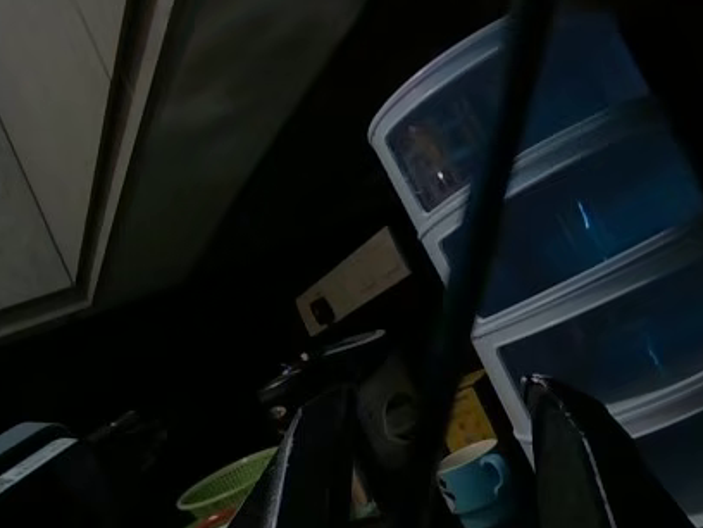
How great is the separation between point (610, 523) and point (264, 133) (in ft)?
2.547

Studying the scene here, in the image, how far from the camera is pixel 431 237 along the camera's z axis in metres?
0.565

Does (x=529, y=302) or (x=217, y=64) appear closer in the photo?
(x=529, y=302)

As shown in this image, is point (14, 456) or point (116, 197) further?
point (116, 197)

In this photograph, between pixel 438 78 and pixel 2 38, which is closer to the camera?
pixel 438 78

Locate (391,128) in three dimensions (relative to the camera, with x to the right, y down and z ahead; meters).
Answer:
(0.034, -0.109, 0.565)

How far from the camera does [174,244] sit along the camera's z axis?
105.6 cm

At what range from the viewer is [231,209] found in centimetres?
102.2

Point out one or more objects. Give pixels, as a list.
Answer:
- chopstick (483, 223)

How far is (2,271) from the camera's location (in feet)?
3.596

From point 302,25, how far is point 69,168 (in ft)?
1.409

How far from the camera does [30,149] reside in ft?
3.382

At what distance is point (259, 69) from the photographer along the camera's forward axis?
2.174ft

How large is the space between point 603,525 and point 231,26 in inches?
22.34

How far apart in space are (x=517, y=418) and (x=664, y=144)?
24.8 centimetres

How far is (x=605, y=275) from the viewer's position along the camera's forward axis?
48.7 centimetres

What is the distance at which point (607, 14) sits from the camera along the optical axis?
0.563 metres

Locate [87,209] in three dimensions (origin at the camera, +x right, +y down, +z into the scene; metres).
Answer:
(-0.336, -0.069, 0.909)
